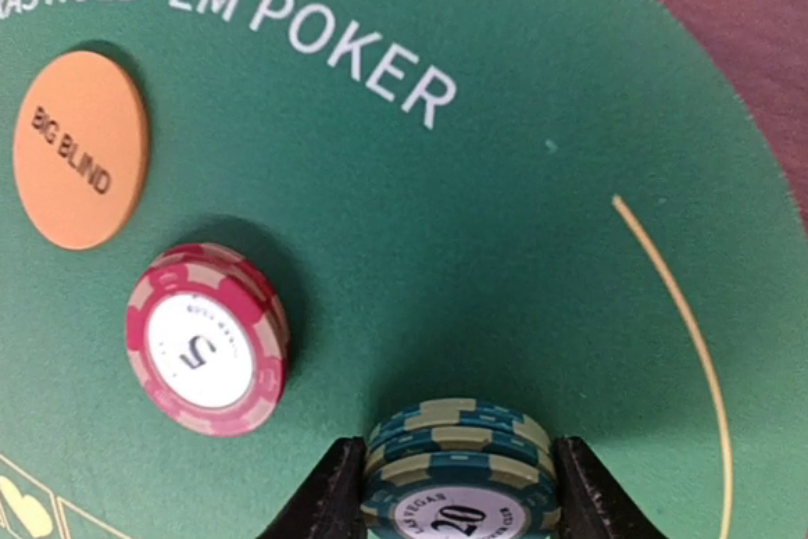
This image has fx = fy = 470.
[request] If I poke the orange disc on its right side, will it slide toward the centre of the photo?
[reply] no
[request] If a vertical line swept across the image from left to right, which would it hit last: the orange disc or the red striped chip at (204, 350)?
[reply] the red striped chip
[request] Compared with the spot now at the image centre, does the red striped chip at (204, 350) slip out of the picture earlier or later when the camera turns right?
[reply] earlier
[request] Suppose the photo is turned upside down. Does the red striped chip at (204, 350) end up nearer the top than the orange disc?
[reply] yes
